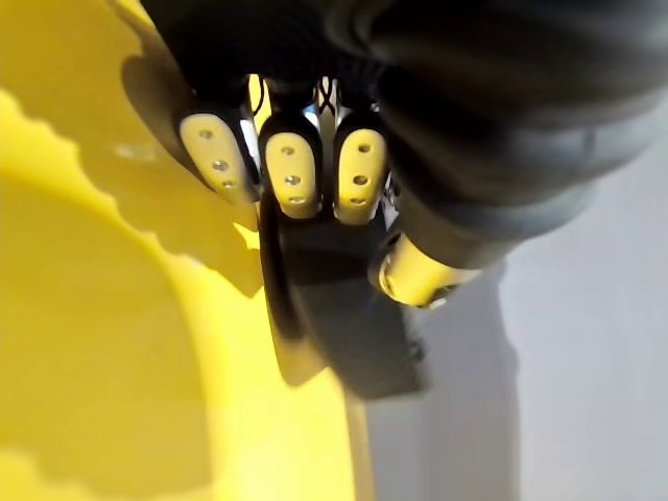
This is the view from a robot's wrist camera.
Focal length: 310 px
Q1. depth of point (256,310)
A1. ~0.117 meters.

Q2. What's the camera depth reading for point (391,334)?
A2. ~0.132 meters.

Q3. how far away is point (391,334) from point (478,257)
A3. ~0.061 meters.

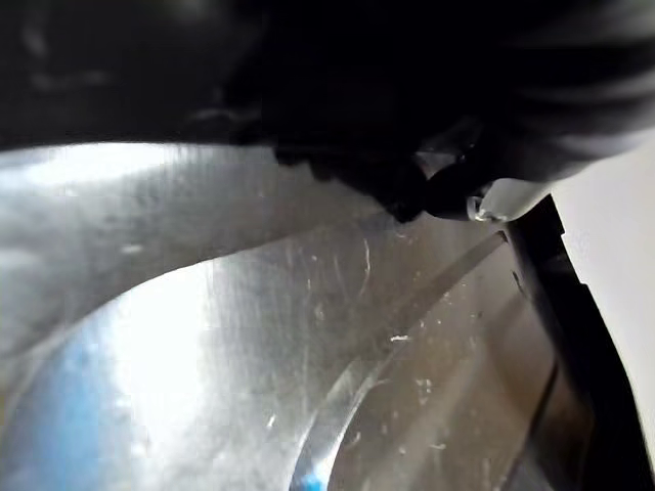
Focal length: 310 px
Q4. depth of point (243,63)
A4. ~0.101 meters.

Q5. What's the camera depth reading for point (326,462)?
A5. ~0.097 meters.

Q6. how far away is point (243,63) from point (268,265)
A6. ~0.067 meters.

